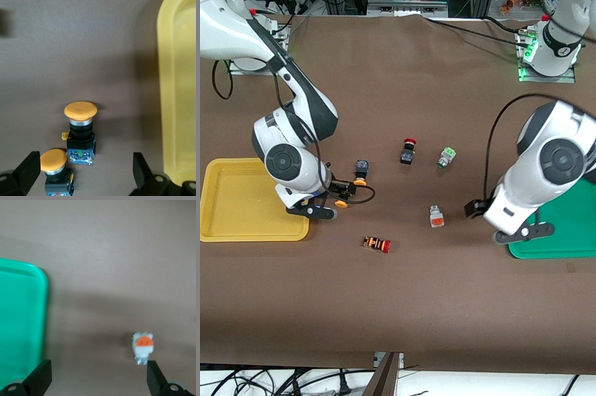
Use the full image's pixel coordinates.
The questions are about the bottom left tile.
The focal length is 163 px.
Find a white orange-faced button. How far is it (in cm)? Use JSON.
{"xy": [143, 347], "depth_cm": 35.2}
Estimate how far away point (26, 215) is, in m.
0.298
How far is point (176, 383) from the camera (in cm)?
38.7
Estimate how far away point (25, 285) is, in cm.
32.2
